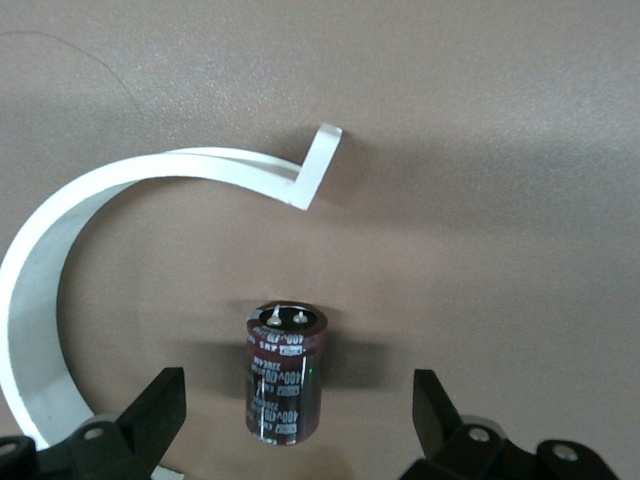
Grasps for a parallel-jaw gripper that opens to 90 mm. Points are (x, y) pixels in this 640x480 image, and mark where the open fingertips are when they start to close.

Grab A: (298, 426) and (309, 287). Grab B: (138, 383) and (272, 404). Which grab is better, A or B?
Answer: A

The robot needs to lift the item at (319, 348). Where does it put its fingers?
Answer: [[226, 355], [352, 362]]

